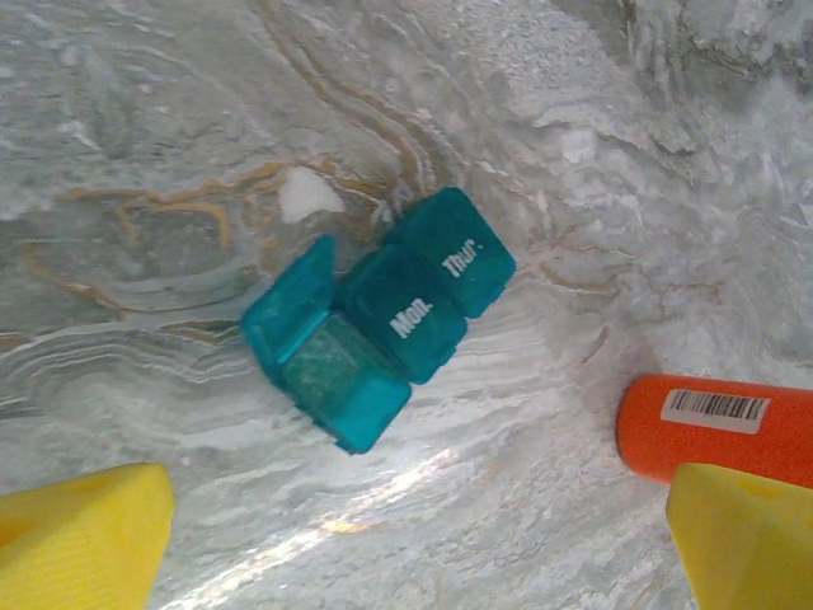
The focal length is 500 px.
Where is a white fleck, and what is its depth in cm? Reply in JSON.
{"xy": [306, 193], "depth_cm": 16.4}
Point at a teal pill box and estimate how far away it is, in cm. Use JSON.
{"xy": [311, 352], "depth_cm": 14.1}
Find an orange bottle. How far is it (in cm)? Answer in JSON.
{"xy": [752, 428], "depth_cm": 18.8}
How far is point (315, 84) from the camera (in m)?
0.166
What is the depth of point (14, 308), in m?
0.125
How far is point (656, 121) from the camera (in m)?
0.257
